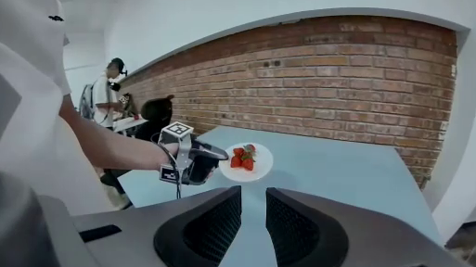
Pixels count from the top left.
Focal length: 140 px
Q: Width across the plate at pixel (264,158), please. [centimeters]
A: Probably around 15.3 centimeters.
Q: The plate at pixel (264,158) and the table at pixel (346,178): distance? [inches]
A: 13.3 inches or so.
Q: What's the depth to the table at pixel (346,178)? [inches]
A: I'd estimate 17.8 inches.
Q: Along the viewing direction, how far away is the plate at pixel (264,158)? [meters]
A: About 0.405 meters from the camera.
